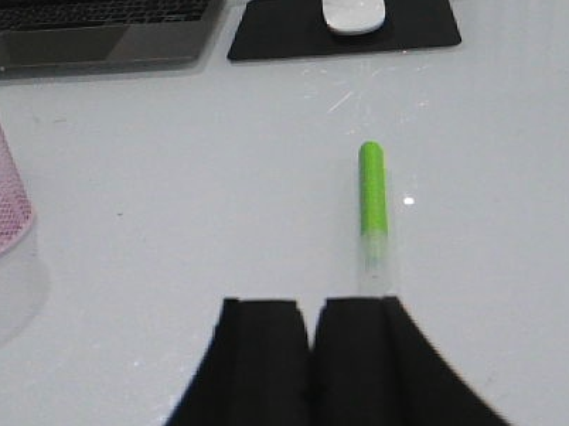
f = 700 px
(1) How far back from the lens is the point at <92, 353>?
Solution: around 34.7 cm
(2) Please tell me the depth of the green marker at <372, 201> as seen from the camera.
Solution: around 40.1 cm
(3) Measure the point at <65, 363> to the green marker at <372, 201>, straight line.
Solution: around 18.3 cm
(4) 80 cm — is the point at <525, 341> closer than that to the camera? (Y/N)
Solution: Y
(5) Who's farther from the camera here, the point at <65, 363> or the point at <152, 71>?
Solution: the point at <152, 71>
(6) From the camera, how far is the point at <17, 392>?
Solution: around 33.3 cm
